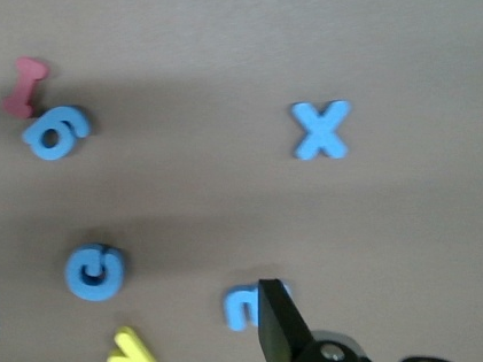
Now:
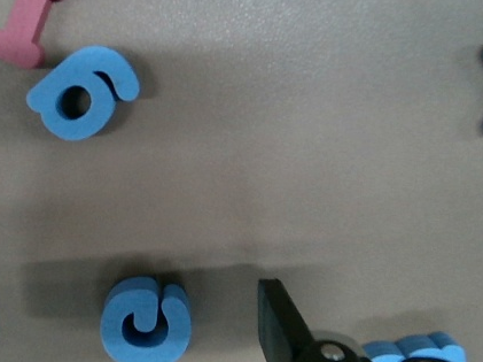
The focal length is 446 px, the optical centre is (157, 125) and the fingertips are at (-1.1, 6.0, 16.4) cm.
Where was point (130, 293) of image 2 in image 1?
[84, 252]
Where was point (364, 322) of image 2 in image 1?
[231, 272]
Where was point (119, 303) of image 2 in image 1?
[77, 258]
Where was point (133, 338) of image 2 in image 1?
[86, 280]
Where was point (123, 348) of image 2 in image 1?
[79, 286]
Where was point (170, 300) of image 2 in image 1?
[110, 256]
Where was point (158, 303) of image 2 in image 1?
[102, 258]
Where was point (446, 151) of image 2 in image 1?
[272, 164]
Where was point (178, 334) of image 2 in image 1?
[114, 278]
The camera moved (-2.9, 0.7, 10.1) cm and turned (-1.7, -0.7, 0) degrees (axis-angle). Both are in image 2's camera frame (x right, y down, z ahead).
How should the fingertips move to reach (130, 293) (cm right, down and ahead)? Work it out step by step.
Match in image 1: (84, 252)
Lens distortion: small
Corrected for the turn = (84, 252) rotated by (1.7, 0.7, 0) degrees = (90, 238)
Shift in y = 238 - 293 = -55 px
Pixels from centre = 238 - 125 = 113 px
Depth = (focal length * move down - pixels from centre * move ahead) / shift = (446 * 0.7 - 113 * 10.1) / (-55) = (312.2 - 1141.3) / (-55) = -829.1 / (-55) = 15.1 cm
Right of the camera = (x - centre x) * depth / focal length = (130 - 157) * 15.1 / 446 = -0.9 cm
Down from the camera = (y - centre y) * depth / focal length = (293 - 125) * 15.1 / 446 = 5.7 cm
From the fingertips = (right, down, depth) - fingertips = (-0.9, 5.7, 15.1) - (-1.1, 6.0, 16.4) = (0.2, -0.3, -1.3) cm
Between the fingers? yes
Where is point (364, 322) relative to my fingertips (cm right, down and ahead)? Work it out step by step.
Match in image 1: (231, 272)
Lens distortion: small
Corrected for the turn = (231, 272) rotated by (1.7, 0.7, 0) degrees = (236, 258)
Shift in x = 236 - 364 = -128 px
Pixels from centre = 236 - 157 = 79 px
Depth = (focal length * move right - pixels from centre * move ahead) / shift = (446 * (-2.9) - 79 * 10.1) / (-128) = (-1293.4 - 797.9) / (-128) = -2091.3 / (-128) = 16.3 cm
Right of the camera = (x - centre x) * depth / focal length = (364 - 157) * 16.3 / 446 = 7.6 cm
Down from the camera = (y - centre y) * depth / focal length = (322 - 125) * 16.3 / 446 = 7.2 cm
From the fingertips = (right, down, depth) - fingertips = (7.6, 7.2, 16.3) - (-1.1, 6.0, 16.4) = (8.7, 1.2, -0.1) cm
Between the fingers? no
